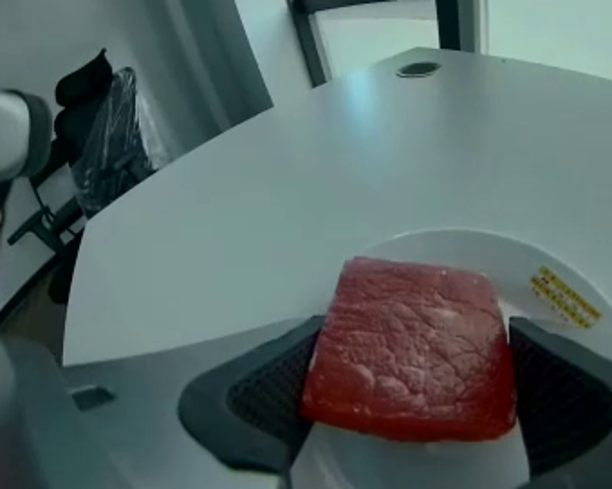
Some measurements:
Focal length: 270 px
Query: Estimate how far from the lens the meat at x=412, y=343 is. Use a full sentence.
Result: In camera coordinates, the meat at x=412, y=343 has a depth of 9.0 centimeters.
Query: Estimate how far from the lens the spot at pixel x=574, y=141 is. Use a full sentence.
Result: In camera coordinates, the spot at pixel x=574, y=141 has a depth of 14.9 centimeters.
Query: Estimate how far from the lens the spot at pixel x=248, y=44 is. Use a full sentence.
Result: In camera coordinates, the spot at pixel x=248, y=44 has a depth of 109.0 centimeters.
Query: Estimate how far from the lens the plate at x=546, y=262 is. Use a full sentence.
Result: In camera coordinates, the plate at x=546, y=262 has a depth of 10.1 centimeters.
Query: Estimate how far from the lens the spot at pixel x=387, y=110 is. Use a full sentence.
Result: In camera coordinates, the spot at pixel x=387, y=110 has a depth of 27.9 centimeters.
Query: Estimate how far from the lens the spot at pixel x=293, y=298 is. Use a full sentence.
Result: In camera coordinates, the spot at pixel x=293, y=298 has a depth of 16.7 centimeters.
